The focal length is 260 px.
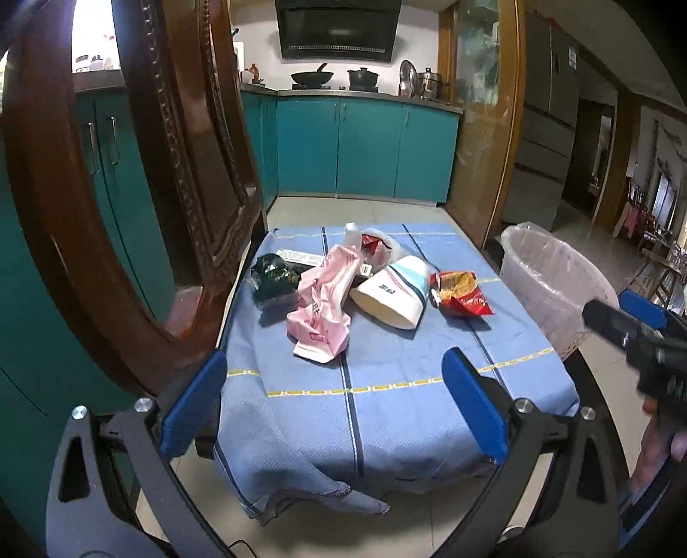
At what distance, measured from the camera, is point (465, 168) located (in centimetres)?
151.1

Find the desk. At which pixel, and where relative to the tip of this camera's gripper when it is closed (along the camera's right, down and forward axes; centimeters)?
[387, 412], offset (4.9, 8.8, 8.3)

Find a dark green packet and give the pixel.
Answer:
(273, 275)

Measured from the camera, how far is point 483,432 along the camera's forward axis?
67 millimetres

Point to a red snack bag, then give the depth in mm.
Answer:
(462, 294), 314 mm

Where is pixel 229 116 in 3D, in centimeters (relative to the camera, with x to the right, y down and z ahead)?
(-16.6, -25.6, 34.2)

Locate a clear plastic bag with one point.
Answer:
[381,250]

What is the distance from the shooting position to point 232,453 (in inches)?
6.53

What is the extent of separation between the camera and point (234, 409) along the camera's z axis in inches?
7.31

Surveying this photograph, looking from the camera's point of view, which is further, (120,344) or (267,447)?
(267,447)

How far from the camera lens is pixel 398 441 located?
7.48 inches

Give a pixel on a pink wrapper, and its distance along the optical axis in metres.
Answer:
(320, 311), 0.258 metres

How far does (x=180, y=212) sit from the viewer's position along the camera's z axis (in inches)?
7.14

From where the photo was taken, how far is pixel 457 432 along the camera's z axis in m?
0.191

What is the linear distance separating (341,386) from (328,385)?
12 mm

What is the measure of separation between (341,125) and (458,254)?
1.490m

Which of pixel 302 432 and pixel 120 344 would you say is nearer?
pixel 120 344

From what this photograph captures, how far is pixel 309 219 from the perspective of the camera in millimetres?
1572

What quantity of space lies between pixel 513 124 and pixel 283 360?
1.482 metres

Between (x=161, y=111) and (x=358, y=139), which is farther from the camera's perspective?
(x=358, y=139)

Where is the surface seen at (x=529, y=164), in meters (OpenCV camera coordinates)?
(1.453, -0.830, 1.414)

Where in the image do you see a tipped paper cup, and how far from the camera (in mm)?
[393,292], 302 mm

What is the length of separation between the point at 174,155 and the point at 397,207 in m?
1.805
